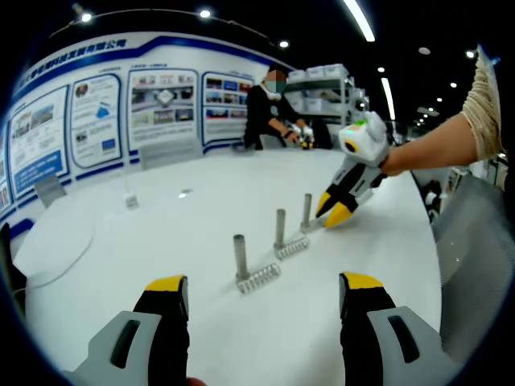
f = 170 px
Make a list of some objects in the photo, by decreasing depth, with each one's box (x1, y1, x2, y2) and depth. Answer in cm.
1. white storage bin: [285, 91, 303, 104]; 272.3 cm
2. white storage bin: [290, 98, 306, 112]; 245.4 cm
3. white storage bin: [305, 98, 325, 113]; 226.5 cm
4. white storage bin: [288, 70, 307, 82]; 222.2 cm
5. white storage bin: [325, 102, 343, 113]; 220.7 cm
6. white storage bin: [307, 66, 324, 78]; 191.5 cm
7. white storage bin: [323, 64, 348, 78]; 166.6 cm
8. gray chair: [259, 134, 286, 150]; 147.9 cm
9. gray chair: [139, 138, 203, 170]; 89.6 cm
10. metal rod: [302, 194, 312, 228]; 27.2 cm
11. metal spring: [274, 236, 310, 261]; 23.4 cm
12. metal rod: [274, 209, 286, 248]; 21.8 cm
13. metal spring: [237, 263, 281, 294]; 18.2 cm
14. metal rod: [233, 234, 250, 280]; 18.0 cm

